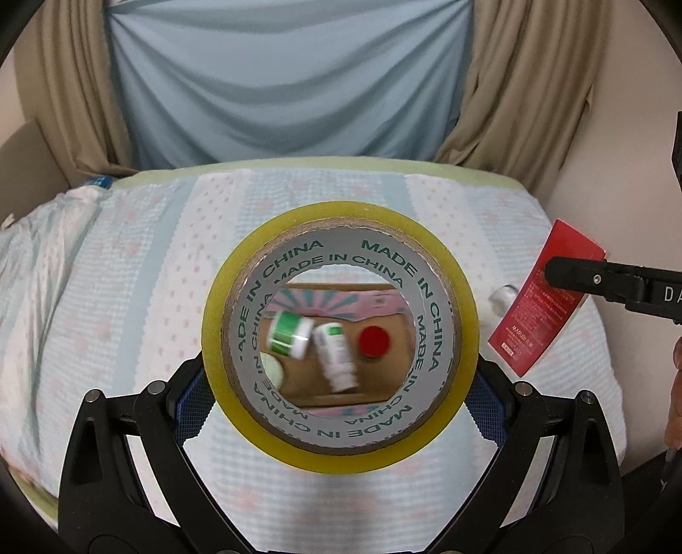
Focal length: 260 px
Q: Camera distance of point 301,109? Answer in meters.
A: 0.804 m
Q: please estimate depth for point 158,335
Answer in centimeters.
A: 39.9 cm
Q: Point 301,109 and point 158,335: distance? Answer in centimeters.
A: 81.5 cm
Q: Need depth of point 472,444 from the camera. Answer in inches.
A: 12.7 in
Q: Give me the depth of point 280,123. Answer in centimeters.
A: 84.0 cm
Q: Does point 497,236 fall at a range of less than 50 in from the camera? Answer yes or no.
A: yes
